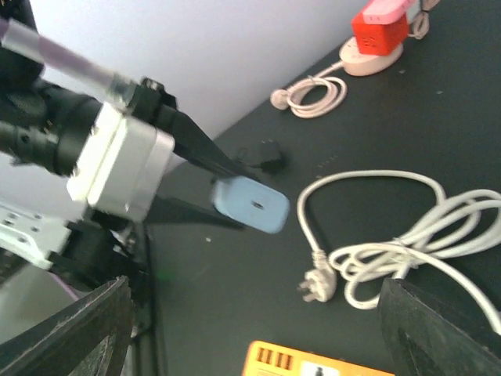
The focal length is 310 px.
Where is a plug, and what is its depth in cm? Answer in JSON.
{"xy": [321, 281], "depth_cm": 32.5}
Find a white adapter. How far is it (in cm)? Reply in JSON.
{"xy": [358, 64], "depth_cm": 52.4}
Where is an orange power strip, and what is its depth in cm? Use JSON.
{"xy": [268, 359], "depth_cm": 30.4}
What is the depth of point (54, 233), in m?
0.407
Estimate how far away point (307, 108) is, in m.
0.542
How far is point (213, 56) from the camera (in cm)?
64.6
